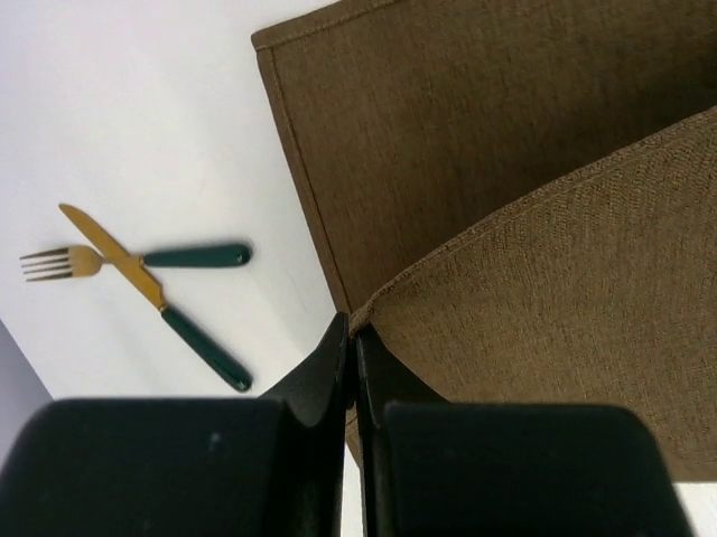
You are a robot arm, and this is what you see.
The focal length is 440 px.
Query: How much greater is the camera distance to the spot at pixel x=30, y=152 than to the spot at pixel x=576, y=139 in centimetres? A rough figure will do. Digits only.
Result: 14
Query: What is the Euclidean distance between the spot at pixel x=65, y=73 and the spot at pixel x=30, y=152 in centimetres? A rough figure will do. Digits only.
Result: 7
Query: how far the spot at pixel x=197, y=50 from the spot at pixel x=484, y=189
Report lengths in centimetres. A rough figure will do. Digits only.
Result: 18
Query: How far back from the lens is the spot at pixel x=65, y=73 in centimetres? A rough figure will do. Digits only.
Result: 28
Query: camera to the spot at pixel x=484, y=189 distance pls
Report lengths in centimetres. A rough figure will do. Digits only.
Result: 19
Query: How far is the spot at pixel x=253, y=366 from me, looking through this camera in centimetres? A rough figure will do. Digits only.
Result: 30
